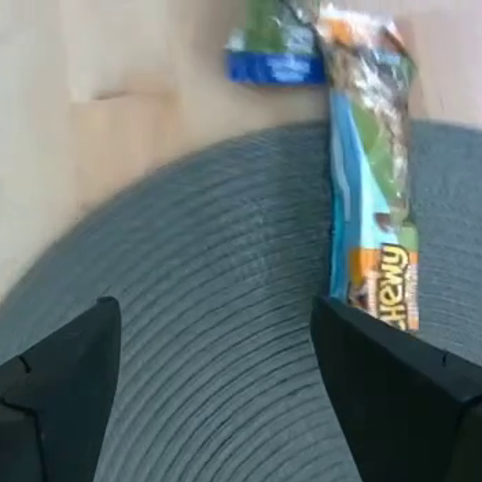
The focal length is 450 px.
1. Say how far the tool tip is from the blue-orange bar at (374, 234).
0.079 metres
